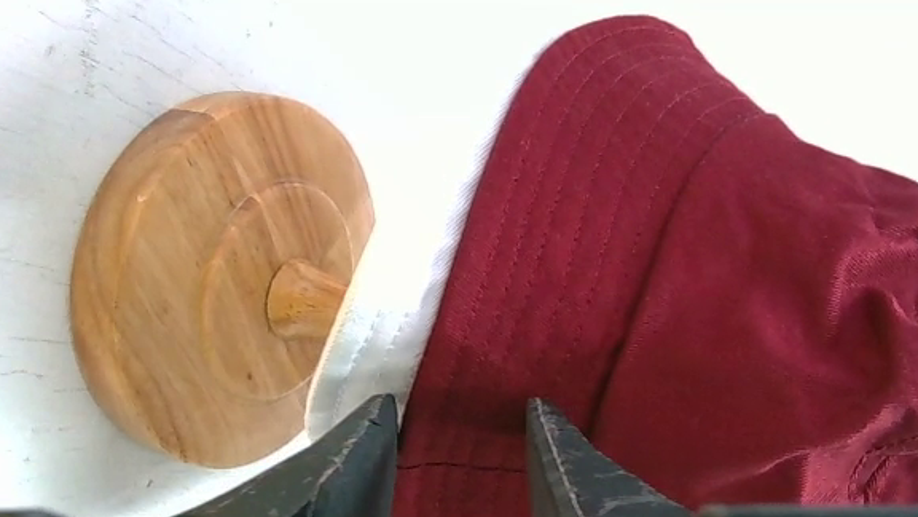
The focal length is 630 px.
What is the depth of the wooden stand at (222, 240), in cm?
23.2
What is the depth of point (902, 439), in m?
0.139
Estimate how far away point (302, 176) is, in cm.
25.6
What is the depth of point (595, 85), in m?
0.154
